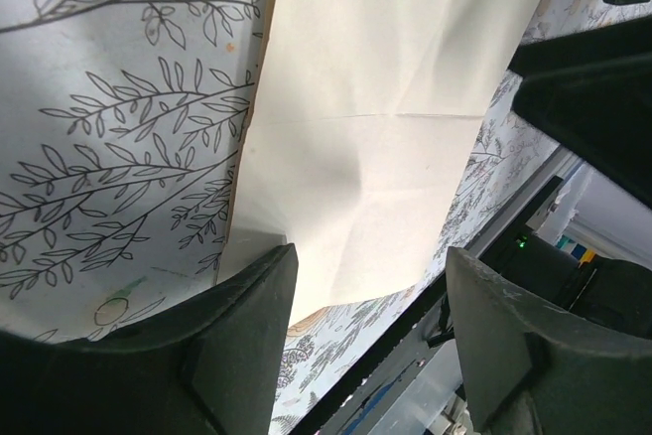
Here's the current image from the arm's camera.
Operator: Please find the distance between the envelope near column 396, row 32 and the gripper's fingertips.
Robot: 2.9 inches
